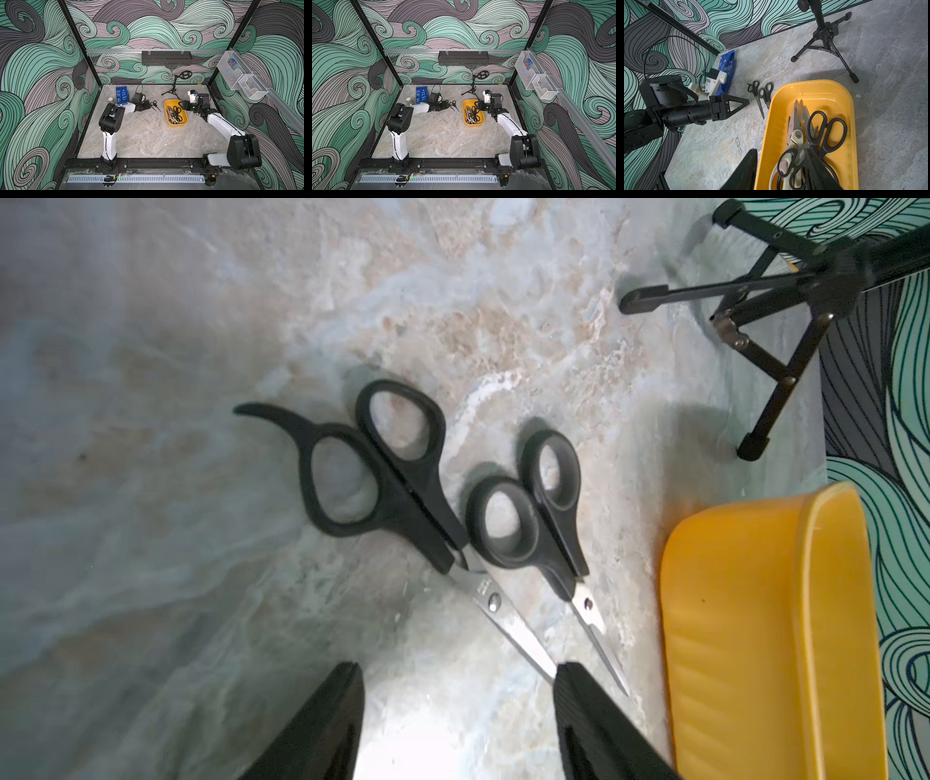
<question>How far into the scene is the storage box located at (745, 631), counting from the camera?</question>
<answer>About 15.1 centimeters.</answer>
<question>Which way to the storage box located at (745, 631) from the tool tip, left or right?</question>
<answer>Right.</answer>
